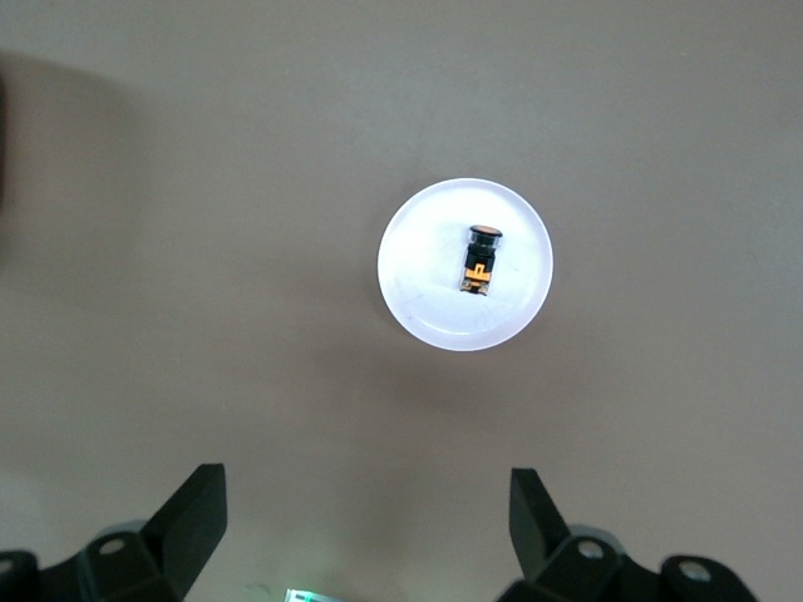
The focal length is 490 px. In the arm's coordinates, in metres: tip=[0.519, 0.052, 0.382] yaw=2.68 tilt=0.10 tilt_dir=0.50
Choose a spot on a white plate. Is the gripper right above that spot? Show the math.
White plate: pixel (428, 295)
Going straight down, the gripper lands at: (410, 289)
Offset right in the image ≈ 0.021 m
Offset up in the image ≈ -0.005 m
Image right, in the arm's axes = (cos(yaw), sin(yaw)) = (cos(2.68), sin(2.68)) = (-0.895, 0.445)
Image up, in the arm's axes = (-sin(yaw), cos(yaw)) = (-0.445, -0.895)
Move = offset right × image right + offset up × image up = 0.021 × (-0.895, 0.445) + (-0.005) × (-0.445, -0.895) = (-0.017, 0.014) m
Target = tip + move = (0.519, 0.052) + (-0.017, 0.014) = (0.502, 0.066) m
Distance to move = √((-0.017)² + 0.014²) = 0.022 m
Lined up (within 0.02 m)? 0.022 ≥ 0.02, so no
